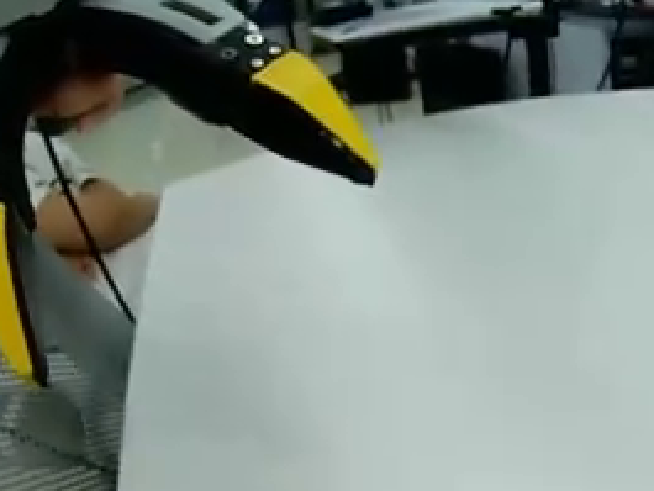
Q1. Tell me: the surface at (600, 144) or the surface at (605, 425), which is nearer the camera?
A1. The surface at (605, 425).

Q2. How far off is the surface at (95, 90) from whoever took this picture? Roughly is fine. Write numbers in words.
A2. Twenty centimetres.

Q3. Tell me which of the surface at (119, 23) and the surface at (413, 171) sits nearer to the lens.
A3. The surface at (119, 23).

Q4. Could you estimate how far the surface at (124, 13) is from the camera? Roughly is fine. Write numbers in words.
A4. Sixteen centimetres.

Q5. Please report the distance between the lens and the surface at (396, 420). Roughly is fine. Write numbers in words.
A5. Nineteen centimetres.

